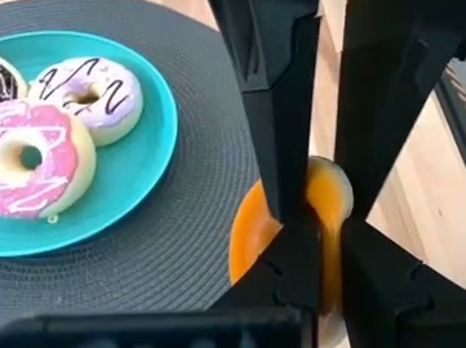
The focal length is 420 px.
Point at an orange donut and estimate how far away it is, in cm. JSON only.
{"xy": [329, 193], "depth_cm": 11.2}
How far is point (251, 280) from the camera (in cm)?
6.8
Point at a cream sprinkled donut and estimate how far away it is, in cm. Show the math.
Position in the image: (88, 84)
Edges: (52, 65), (135, 123)
Apparent size = sqrt((135 - 52)^2 + (123 - 65)^2) = 101 px
Actual size ≈ 8.6 cm
Depth = focal length * actual size / apparent size = 420 * 8.6 / 101 = 35.8 cm
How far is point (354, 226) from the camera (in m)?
0.095
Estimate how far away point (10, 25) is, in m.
0.446
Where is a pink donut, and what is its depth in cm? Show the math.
Position in the image: (22, 193)
Edges: (26, 101), (26, 218)
Apparent size = 218 - 101 = 117 px
Actual size ≈ 8.7 cm
Depth = focal length * actual size / apparent size = 420 * 8.7 / 117 = 31.2 cm
